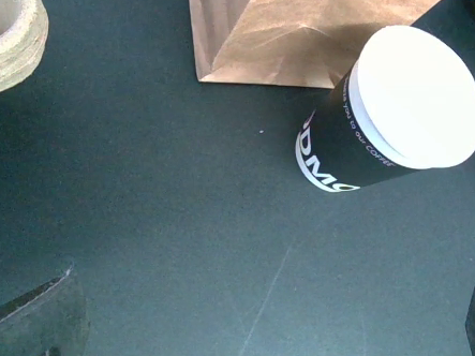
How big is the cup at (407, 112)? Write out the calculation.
True size: about 11.3 cm
Edges: (347, 190), (455, 52)
Apparent size = sqrt((455 - 347)^2 + (190 - 52)^2) = 175 px
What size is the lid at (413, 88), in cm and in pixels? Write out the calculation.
True size: about 8.8 cm
Edges: (371, 37), (470, 156)
Apparent size = sqrt((470 - 371)^2 + (156 - 37)^2) = 155 px
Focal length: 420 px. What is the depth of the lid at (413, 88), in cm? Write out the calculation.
Depth = focal length * true size / apparent size = 420 * 8.8 / 155 = 23.8 cm
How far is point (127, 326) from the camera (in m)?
0.239
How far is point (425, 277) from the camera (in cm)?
33.3
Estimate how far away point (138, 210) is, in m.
0.261
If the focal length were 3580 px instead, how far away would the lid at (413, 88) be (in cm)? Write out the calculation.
Depth = focal length * true size / apparent size = 3580 * 8.8 / 155 = 203.3 cm
